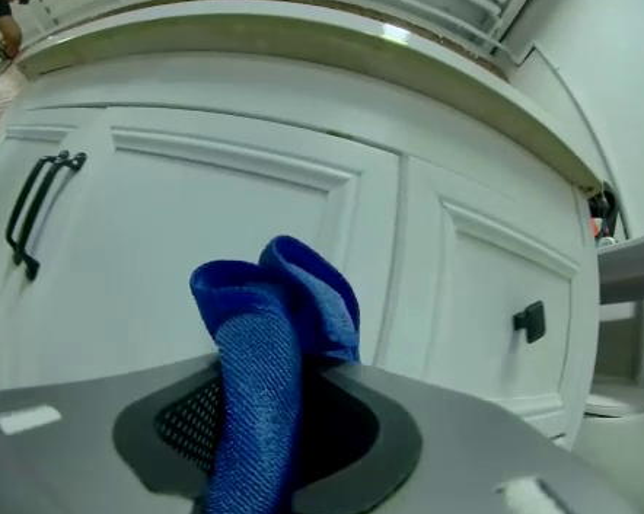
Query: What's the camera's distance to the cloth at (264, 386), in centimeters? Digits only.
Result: 7.4
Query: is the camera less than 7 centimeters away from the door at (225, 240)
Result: no
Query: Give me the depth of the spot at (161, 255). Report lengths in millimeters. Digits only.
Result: 126
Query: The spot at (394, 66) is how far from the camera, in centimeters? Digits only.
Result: 17.2
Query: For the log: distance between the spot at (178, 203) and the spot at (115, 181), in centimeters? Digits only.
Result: 6.9
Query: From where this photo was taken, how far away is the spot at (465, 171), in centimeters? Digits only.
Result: 18.3
